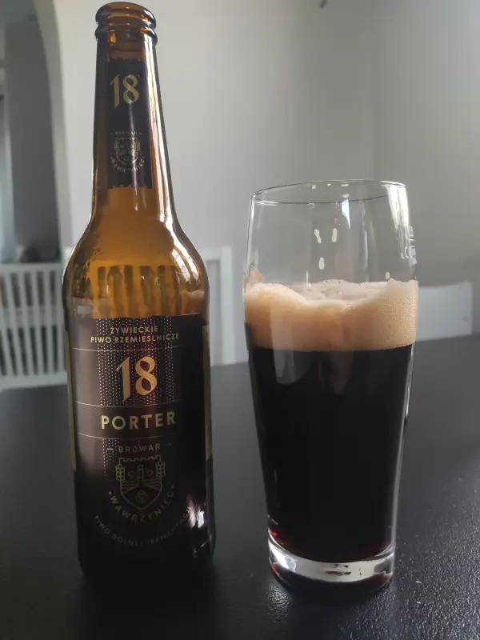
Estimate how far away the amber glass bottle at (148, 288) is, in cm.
23.0
